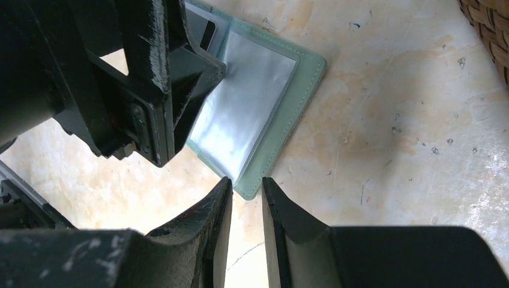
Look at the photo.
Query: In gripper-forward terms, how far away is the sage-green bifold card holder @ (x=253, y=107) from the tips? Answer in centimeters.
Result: 5.7
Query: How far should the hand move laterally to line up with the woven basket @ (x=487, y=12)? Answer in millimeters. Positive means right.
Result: +89
